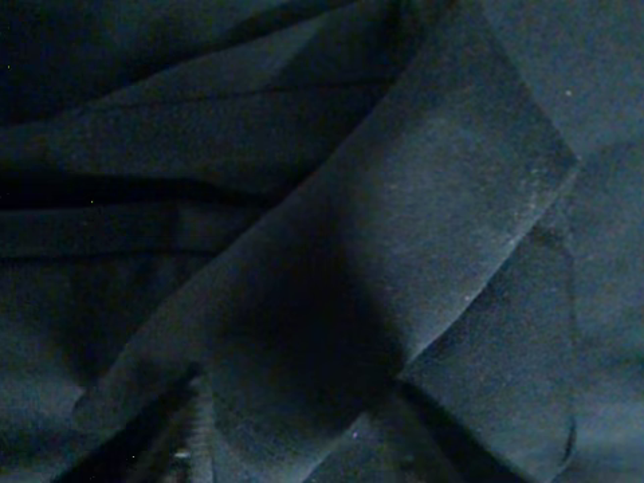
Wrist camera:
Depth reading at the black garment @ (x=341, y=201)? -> approximately 9.5 cm
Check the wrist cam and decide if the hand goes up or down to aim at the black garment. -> up
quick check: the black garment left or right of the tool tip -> right
